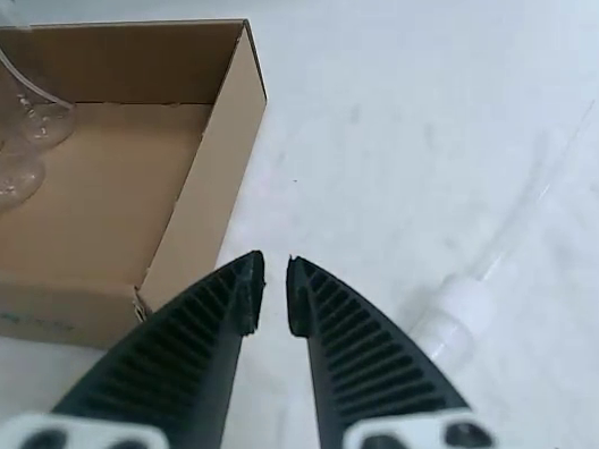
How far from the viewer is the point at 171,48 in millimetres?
275

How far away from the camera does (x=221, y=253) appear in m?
0.24

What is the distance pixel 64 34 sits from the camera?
0.912ft

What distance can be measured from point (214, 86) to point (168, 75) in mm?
27

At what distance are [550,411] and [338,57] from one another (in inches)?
9.41

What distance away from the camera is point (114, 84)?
0.30m

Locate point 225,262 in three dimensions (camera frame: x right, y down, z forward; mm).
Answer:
(-34, 18, 237)

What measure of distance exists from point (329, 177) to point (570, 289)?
121 millimetres

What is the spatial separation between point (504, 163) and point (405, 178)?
0.163 ft

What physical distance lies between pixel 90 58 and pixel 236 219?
133 millimetres

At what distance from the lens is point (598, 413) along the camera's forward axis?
0.18 meters

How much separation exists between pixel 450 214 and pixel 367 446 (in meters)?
0.18

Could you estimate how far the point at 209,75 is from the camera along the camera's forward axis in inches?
11.30

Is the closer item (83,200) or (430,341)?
(430,341)

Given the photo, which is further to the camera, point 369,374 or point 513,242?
point 513,242

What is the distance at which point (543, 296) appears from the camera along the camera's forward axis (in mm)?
209

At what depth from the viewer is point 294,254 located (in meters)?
0.24

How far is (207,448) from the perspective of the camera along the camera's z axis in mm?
96

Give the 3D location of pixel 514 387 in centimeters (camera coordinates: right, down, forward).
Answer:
(7.8, 5.9, 18.8)

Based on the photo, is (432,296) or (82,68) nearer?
(432,296)

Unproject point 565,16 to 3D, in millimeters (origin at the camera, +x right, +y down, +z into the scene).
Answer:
(174, -136, 332)

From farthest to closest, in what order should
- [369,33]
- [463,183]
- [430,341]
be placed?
[369,33] → [463,183] → [430,341]

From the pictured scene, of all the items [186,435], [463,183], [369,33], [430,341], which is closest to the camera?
[186,435]
